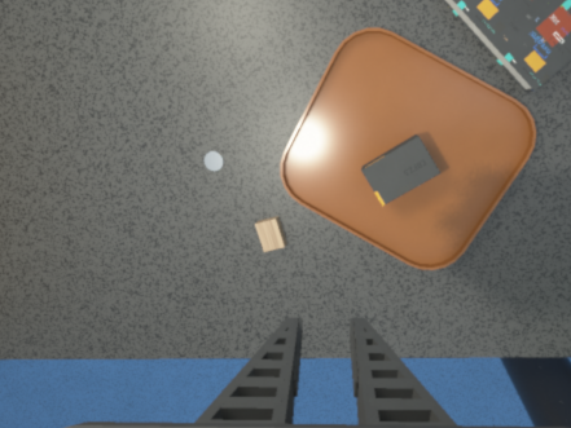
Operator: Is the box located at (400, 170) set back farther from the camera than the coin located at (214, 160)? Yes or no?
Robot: no
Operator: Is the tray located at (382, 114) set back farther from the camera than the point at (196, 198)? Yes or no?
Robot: no
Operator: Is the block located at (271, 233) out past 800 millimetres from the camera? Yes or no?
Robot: no
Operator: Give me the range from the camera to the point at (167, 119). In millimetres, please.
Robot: 451
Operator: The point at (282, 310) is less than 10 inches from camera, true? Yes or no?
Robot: no
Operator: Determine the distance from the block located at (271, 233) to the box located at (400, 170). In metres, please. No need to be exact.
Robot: 0.16
